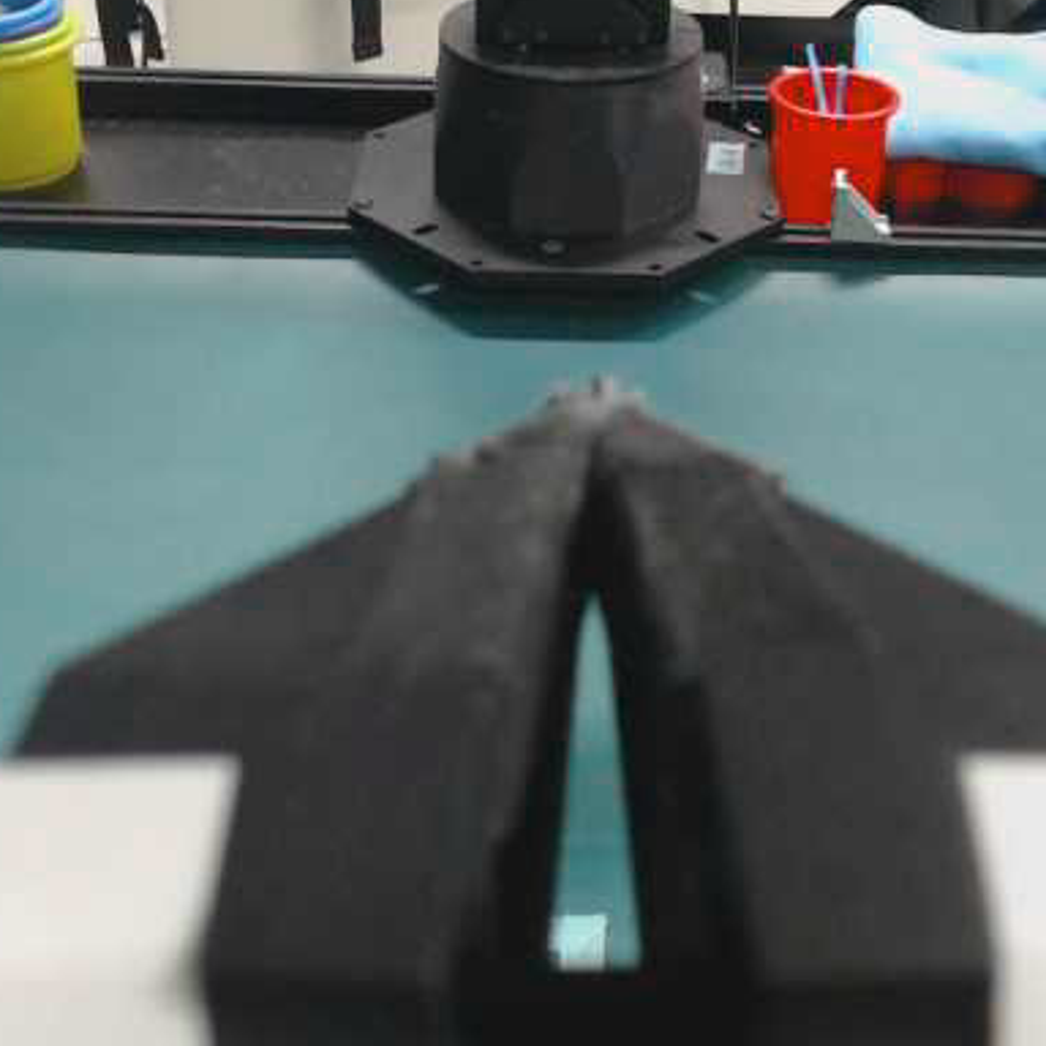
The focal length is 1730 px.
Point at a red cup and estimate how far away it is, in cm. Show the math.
Location: (832, 145)
Edges: (769, 144), (886, 144)
Apparent span = 886 - 769 = 117 px
Real span ~ 6.4 cm
Distance from the camera = focal length * real span / apparent span = 1730 * 6.4 / 117 = 94.6 cm
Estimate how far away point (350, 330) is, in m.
0.814
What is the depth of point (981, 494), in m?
0.705
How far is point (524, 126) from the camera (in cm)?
83.4
